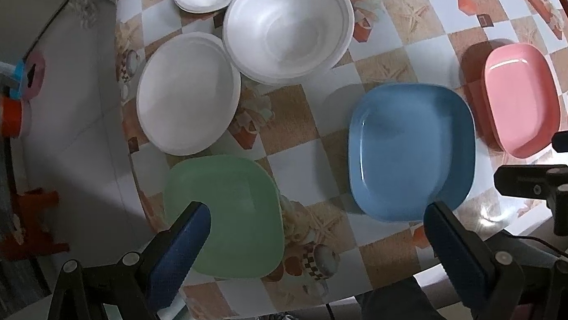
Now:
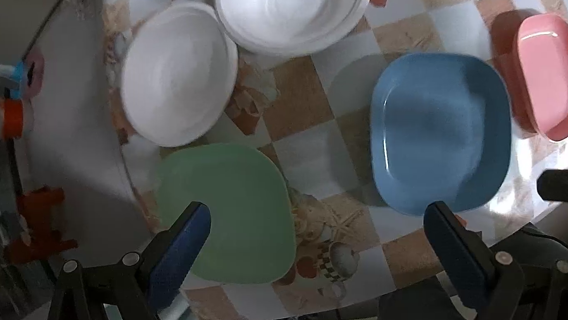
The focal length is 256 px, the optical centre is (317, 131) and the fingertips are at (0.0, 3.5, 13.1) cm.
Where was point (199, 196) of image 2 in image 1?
[201, 200]
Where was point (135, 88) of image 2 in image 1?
[149, 103]
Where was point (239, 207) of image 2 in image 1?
[236, 210]
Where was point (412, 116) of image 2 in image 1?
[386, 137]
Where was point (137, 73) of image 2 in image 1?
[151, 90]
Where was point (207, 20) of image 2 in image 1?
[215, 49]
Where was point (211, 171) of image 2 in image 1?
[214, 178]
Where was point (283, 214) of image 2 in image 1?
[274, 218]
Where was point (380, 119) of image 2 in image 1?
[358, 138]
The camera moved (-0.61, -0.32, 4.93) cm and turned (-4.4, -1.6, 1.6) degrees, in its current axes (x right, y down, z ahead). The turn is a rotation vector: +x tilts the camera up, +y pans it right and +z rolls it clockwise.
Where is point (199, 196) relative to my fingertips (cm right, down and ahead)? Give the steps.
Same point in image 1: (201, 200)
Lens distortion: large, but it has little effect on this depth
Corrected for the turn = (201, 200) rotated by (4.4, 1.6, -1.6) degrees = (213, 182)
Shift in x = 213 − 199 = 14 px
Pixels from centre = 213 − 317 = -104 px
Depth = (focal length × move right − pixels from centre × move ahead) / shift = (256 × (-0.61) − (-104) × 4.93) / 14 = (-156.16 − (-512.72)) / 14 = 356.56 / 14 = 25.5 cm
Right of the camera ≈ -13.1 cm
Down from the camera ≈ 7.2 cm
Offset = (right, down, depth) − fingertips = (-13.1, 7.2, 25.5) − (0.0, 3.5, 13.1) = (-13.1, 3.7, 12.4) cm
Between the fingers? no
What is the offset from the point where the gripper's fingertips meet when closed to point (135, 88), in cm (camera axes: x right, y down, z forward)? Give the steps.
Same point in image 1: (149, 103)
Lens distortion: too large to triangulate
Depth ≈ 23.7 cm
Right of the camera ≈ -20.9 cm
Down from the camera ≈ -5.0 cm
Offset = (right, down, depth) − fingertips = (-20.9, -5.0, 23.7) − (0.0, 3.5, 13.1) = (-20.9, -8.5, 10.6) cm
Between the fingers? no
